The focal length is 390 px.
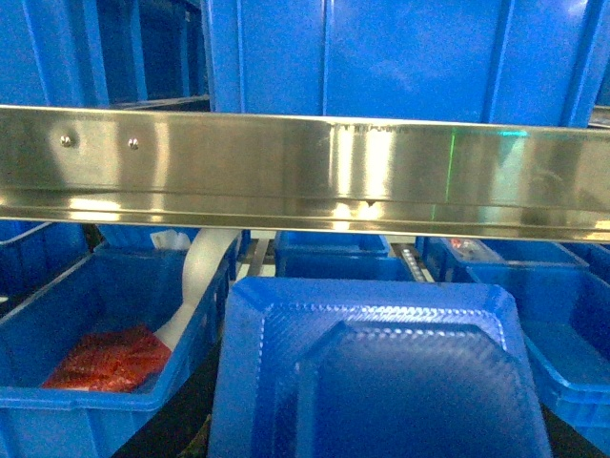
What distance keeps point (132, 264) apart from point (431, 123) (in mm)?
871

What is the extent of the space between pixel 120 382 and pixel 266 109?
652 mm

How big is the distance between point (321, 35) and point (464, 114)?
0.441ft

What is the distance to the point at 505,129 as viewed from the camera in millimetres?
301

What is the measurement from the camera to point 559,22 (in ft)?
0.97

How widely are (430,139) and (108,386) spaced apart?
0.73m

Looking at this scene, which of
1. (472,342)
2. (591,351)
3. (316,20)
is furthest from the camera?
(591,351)

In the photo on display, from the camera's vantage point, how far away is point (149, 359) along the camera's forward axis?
81.2cm

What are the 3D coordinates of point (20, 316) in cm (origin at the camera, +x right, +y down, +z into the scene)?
(-54.1, 14.3, 70.6)

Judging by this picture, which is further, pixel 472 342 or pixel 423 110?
pixel 423 110

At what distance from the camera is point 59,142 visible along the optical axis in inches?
11.94

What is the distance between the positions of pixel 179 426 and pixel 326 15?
1.001ft

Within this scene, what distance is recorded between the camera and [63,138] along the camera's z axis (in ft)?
0.99

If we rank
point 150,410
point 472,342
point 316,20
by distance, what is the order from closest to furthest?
point 472,342
point 316,20
point 150,410

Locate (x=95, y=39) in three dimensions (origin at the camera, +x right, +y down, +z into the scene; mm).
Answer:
(-184, -168, 322)

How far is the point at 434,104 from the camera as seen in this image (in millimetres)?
320

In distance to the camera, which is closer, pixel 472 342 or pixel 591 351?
pixel 472 342

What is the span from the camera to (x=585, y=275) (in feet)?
3.20

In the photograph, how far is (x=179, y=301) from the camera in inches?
39.40

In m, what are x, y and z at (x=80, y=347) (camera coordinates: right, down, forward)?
(-0.518, 0.241, 0.848)

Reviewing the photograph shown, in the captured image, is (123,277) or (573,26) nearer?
(573,26)

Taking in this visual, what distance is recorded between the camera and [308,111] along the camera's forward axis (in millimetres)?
322

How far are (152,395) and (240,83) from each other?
16.34 inches
